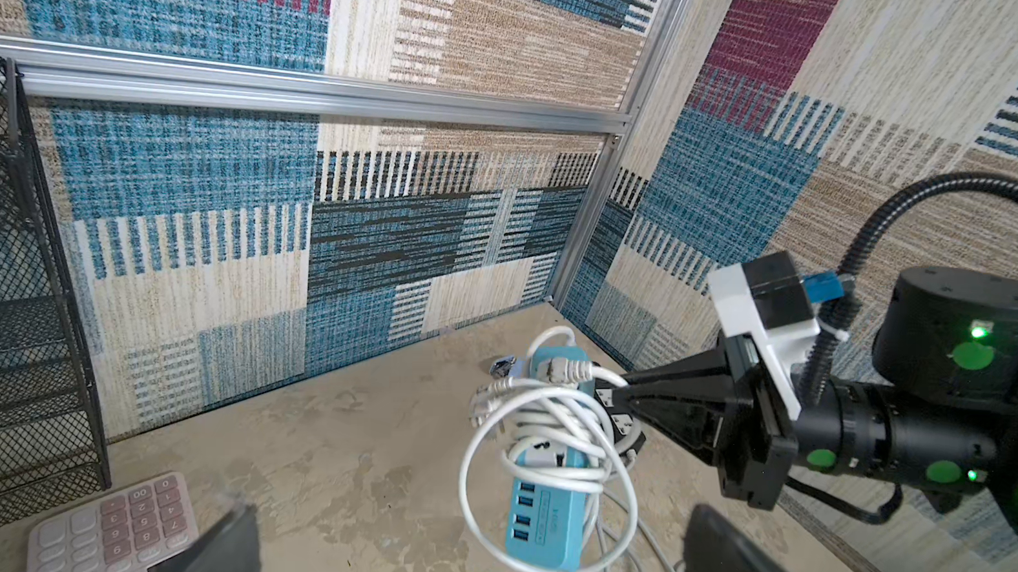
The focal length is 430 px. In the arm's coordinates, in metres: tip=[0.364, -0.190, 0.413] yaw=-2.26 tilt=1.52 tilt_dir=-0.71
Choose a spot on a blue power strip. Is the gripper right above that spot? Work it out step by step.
Blue power strip: at (548, 510)
Where the gripper would land: below the image
Offset right in the image ≈ 0.097 m
Offset up in the image ≈ 0.133 m
Image right, in the arm's axes = (cos(yaw), sin(yaw)) = (cos(-2.26), sin(-2.26)) = (-0.636, -0.772)
Image up, in the arm's axes = (-sin(yaw), cos(yaw)) = (0.772, -0.636)
Move = offset right × image right + offset up × image up = 0.097 × (-0.636, -0.772) + 0.133 × (0.772, -0.636) = (0.041, -0.159) m
Goal = tip + move = (0.364, -0.190) + (0.041, -0.159) = (0.405, -0.349) m
Distance to move = √(0.041² + (-0.159)²) = 0.164 m
Lined up (within 0.02 m)? 0.164 ≥ 0.02, so no
